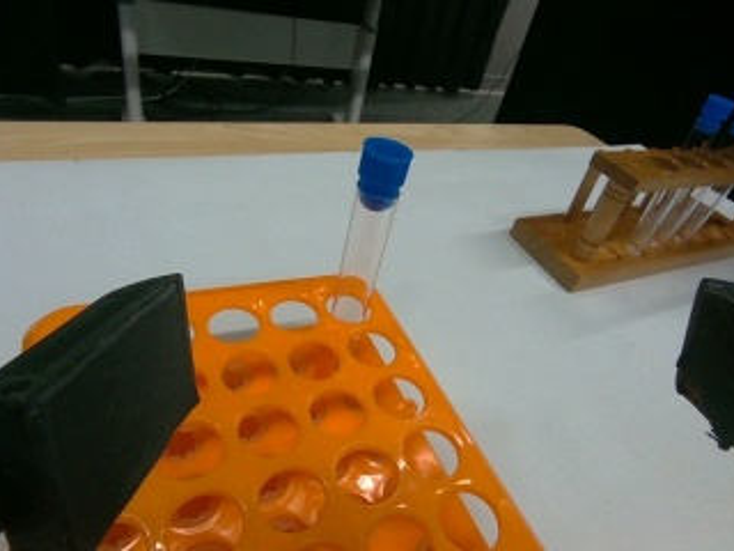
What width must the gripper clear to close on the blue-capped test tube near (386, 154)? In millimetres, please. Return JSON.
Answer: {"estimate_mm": 14}
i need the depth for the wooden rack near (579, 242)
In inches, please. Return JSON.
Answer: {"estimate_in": 13.0}
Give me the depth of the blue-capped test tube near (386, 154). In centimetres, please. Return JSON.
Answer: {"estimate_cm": 15.7}
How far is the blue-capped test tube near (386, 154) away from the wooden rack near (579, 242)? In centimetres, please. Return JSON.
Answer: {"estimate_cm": 21.6}
